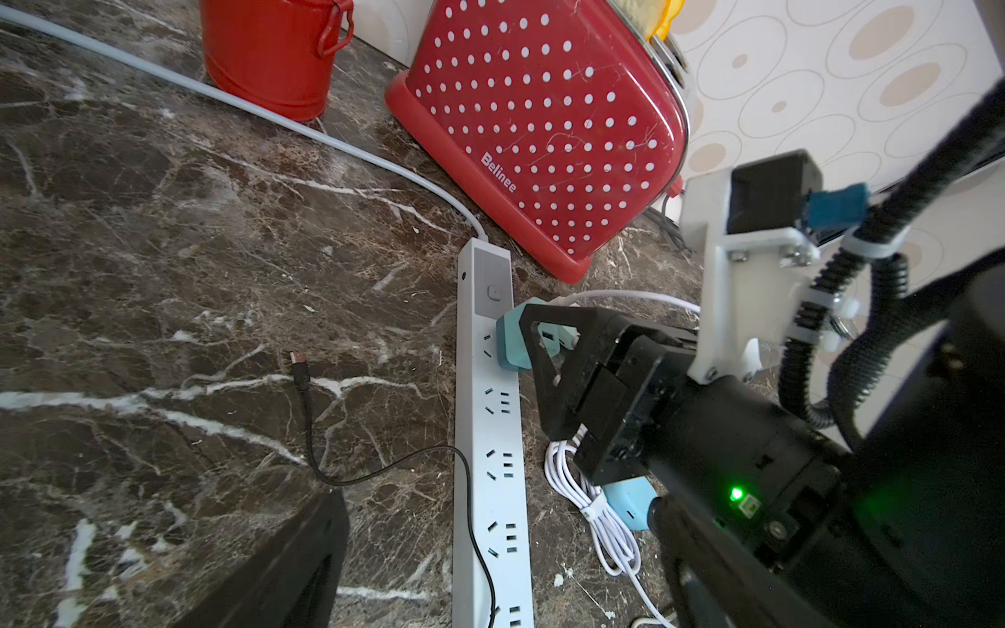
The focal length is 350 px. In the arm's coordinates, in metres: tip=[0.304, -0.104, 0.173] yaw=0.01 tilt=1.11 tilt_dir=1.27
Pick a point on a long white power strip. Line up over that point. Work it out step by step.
Long white power strip: at (490, 435)
Spot straight below the gripper: (357, 529)
Offset right in the image ≈ 0.074 m
Offset up in the image ≈ 0.056 m
Image right, in the arm's axes = (cos(yaw), sin(yaw)) = (cos(0.01), sin(0.01)) = (1.000, 0.010)
Image up, in the arm's axes = (-sin(yaw), cos(yaw)) = (-0.010, 1.000)
Move = offset right × image right + offset up × image up = 0.074 × (1.000, 0.010) + 0.056 × (-0.010, 1.000) = (0.073, 0.057) m
New position = tip + move = (0.304, -0.104) + (0.073, 0.057) = (0.377, -0.047) m
Distance to move = √(0.073² + 0.057²) = 0.093 m
Lined up to begin with (within 0.02 m)? 0.093 ≥ 0.02, so no
